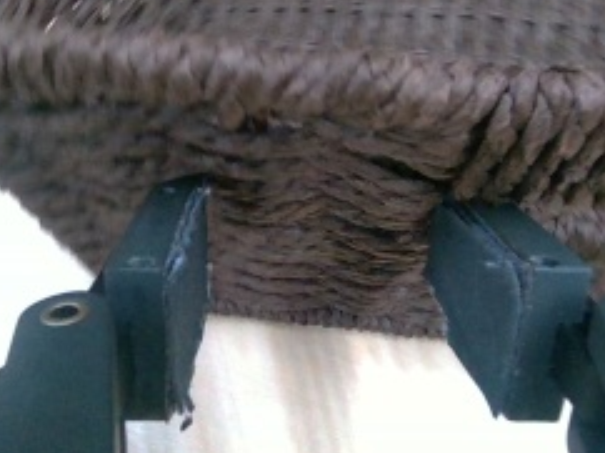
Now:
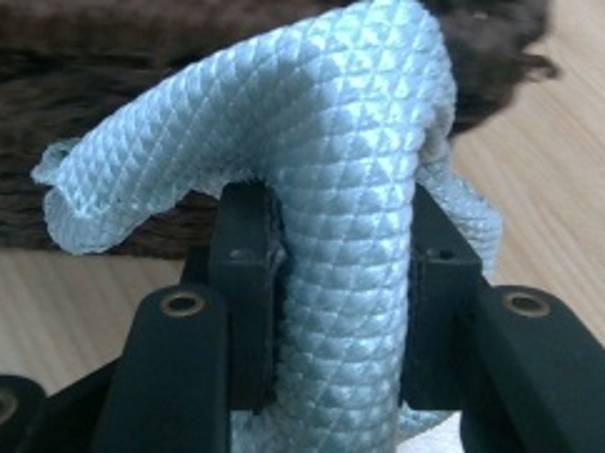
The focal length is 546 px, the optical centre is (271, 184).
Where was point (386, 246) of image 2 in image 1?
out of view
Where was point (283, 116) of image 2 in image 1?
out of view
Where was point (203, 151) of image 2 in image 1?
out of view
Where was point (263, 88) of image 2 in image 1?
out of view
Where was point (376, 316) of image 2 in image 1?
out of view
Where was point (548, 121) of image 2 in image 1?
out of view
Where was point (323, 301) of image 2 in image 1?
out of view
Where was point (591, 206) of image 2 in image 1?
out of view
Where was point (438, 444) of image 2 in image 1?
out of view
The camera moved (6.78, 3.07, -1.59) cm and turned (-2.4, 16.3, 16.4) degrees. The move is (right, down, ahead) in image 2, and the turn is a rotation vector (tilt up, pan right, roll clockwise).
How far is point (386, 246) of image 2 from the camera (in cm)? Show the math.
In image 1: out of view, so can't triangulate
Depth by eye ≈ 7.2 cm
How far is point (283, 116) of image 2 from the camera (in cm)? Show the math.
In image 1: out of view, so can't triangulate
Depth by eye ≈ 7.5 cm
